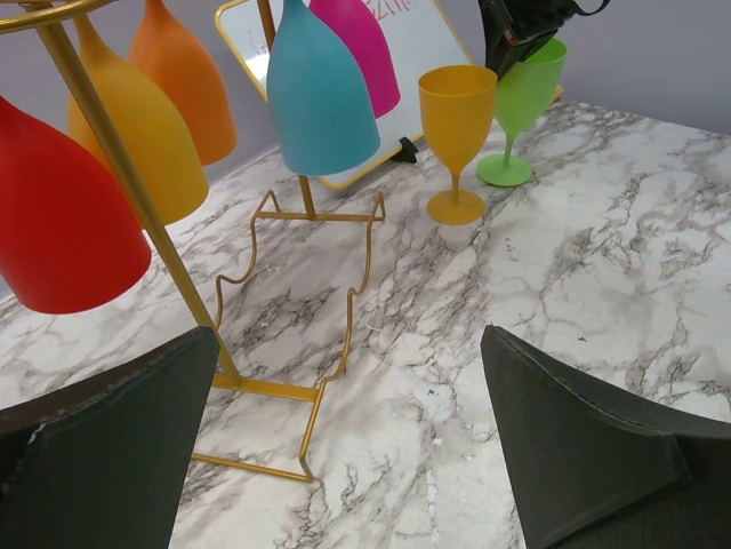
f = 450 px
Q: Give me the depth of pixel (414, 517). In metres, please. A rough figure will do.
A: approximately 0.33 m
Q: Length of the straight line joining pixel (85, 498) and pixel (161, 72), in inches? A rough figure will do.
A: approximately 13 in
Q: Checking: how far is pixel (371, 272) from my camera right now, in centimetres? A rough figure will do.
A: approximately 52 cm
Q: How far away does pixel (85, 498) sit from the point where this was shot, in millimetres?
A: approximately 80 mm
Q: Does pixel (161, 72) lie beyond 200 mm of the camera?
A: yes
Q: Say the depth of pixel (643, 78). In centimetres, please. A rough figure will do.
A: approximately 69 cm
